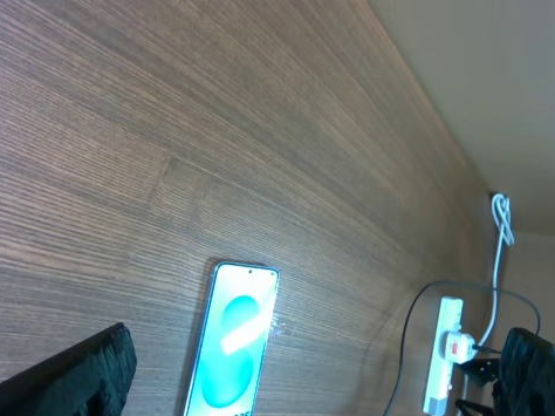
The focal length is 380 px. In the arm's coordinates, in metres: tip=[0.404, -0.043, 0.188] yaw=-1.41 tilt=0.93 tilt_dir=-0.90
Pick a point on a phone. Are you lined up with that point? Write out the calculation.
Phone: at (223, 390)
Where the gripper would land, going straight down: (65, 253)
Offset right in the image ≈ 0.108 m
Offset up in the image ≈ -0.128 m
Image right, in the arm's axes = (cos(yaw), sin(yaw)) = (cos(-1.41), sin(-1.41)) = (0.160, -0.987)
Image up, in the arm's axes = (-sin(yaw), cos(yaw)) = (0.987, 0.160)
Move = offset right × image right + offset up × image up = 0.108 × (0.160, -0.987) + (-0.128) × (0.987, 0.160) = (-0.109, -0.127) m
New position = tip + move = (0.404, -0.043) + (-0.109, -0.127) = (0.295, -0.170) m
Length of the move = √((-0.109)² + (-0.127)²) = 0.167 m
Lined up (within 0.02 m)? 0.167 ≥ 0.02, so no
